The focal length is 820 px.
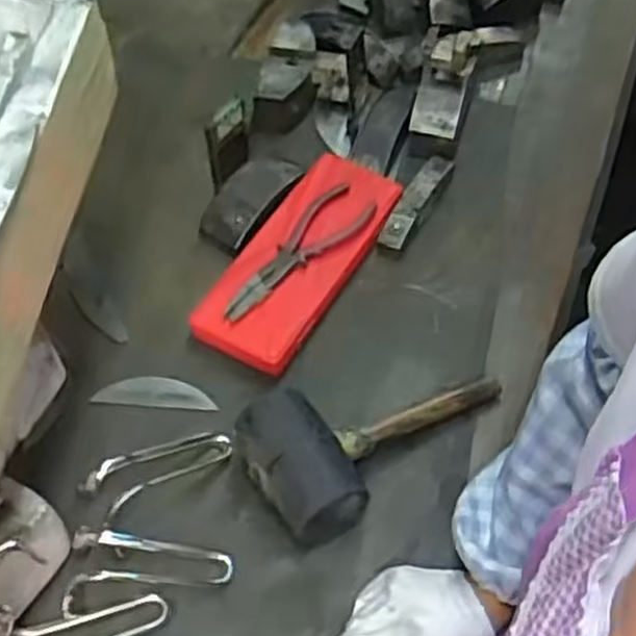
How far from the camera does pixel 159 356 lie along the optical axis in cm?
79.3

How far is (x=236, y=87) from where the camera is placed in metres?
1.05

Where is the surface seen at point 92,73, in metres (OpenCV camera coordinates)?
(-0.145, -0.158, 0.568)

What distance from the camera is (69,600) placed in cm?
63.7

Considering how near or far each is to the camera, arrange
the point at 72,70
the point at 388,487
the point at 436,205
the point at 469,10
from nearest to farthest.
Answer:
1. the point at 72,70
2. the point at 388,487
3. the point at 436,205
4. the point at 469,10

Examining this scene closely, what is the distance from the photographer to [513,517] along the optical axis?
1.859ft

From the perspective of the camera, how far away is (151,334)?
823 mm

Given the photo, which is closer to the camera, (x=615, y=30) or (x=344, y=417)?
(x=344, y=417)

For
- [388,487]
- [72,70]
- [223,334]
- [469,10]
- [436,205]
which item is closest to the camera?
[72,70]

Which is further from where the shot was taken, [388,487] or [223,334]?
[223,334]

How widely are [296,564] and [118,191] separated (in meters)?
0.48

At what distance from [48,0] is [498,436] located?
514 millimetres

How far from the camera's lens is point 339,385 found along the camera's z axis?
0.77 metres

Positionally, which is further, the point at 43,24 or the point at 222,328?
the point at 222,328

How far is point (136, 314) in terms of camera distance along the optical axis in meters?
0.84

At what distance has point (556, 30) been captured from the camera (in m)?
1.11

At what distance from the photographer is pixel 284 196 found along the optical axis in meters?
0.88

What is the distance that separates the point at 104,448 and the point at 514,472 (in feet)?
1.21

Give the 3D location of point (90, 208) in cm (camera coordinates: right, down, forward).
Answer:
(-23.8, -11.3, 90.5)

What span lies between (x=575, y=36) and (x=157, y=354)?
2.336ft

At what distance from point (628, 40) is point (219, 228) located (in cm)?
64.4

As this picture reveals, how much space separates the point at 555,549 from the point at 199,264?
659 millimetres

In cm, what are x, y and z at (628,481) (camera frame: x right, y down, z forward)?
(11.5, 6.0, 29.4)
